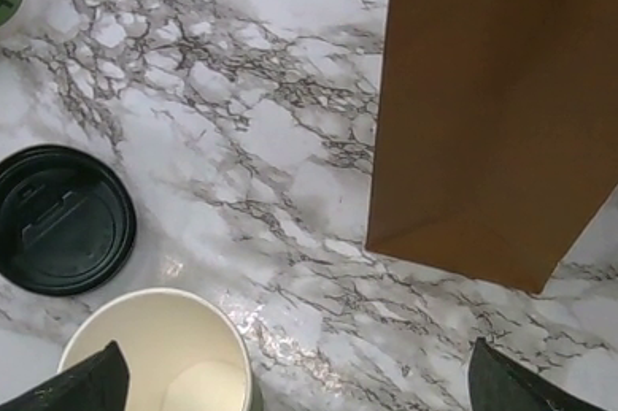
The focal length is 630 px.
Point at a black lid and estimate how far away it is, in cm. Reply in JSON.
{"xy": [53, 215], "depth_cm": 39.5}
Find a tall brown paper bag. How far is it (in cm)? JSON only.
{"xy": [550, 24], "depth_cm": 20.5}
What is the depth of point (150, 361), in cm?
34.2
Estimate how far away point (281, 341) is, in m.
0.384
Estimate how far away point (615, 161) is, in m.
0.230
